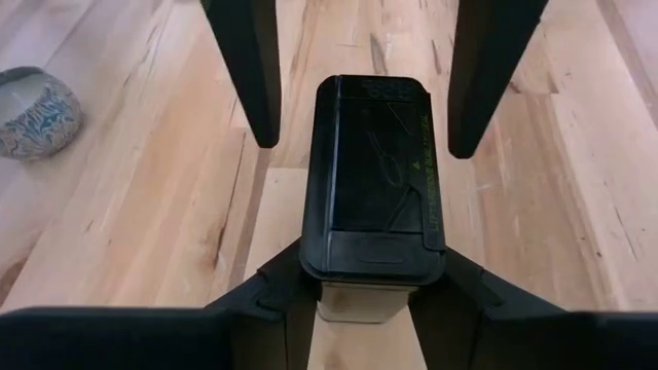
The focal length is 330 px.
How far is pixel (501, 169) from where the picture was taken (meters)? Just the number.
0.184
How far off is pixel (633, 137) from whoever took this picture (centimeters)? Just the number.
18.5
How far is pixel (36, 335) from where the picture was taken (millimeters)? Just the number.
37
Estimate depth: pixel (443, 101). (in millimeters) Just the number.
213
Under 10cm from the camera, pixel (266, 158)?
Nope
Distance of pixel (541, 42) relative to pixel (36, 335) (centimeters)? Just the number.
28.8
